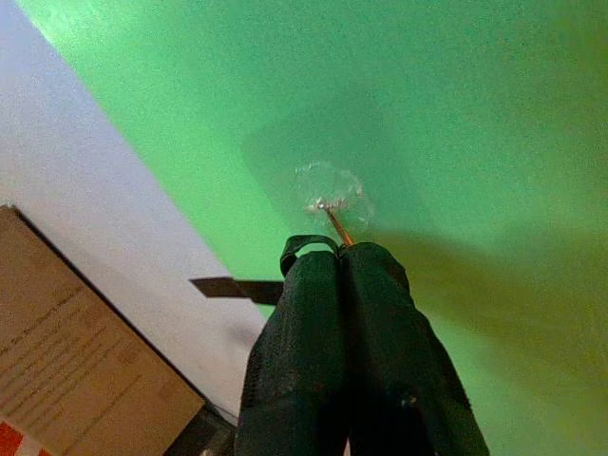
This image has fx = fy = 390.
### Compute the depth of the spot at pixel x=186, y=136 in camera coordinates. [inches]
Estimated at 5.1 inches.

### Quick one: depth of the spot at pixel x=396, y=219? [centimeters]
I'd say 9.8 centimeters.

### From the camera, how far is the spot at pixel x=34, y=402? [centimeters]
Around 46.9 centimeters.

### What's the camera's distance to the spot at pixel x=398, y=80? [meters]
Estimated at 0.073 meters.

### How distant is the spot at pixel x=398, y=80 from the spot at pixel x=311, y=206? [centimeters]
I get 4.9 centimeters.

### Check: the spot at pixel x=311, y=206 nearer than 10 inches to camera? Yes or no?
Yes.

